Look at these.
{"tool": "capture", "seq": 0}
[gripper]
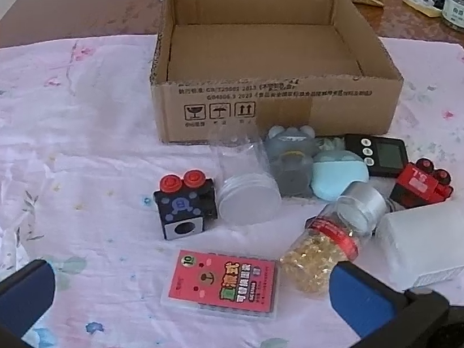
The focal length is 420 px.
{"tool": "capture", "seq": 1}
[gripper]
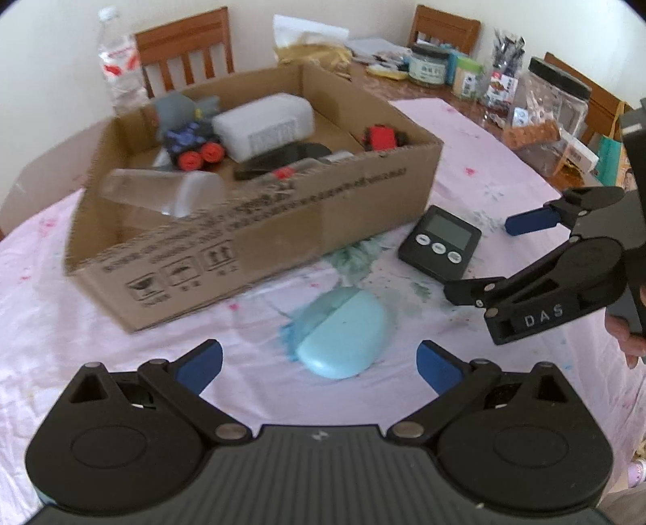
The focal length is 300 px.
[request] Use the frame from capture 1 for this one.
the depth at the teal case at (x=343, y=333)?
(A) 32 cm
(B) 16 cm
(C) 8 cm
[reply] (B)
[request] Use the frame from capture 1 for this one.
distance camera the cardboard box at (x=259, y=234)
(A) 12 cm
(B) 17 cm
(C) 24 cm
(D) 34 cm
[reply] (B)
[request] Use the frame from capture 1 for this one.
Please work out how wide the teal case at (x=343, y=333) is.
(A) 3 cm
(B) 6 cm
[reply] (B)
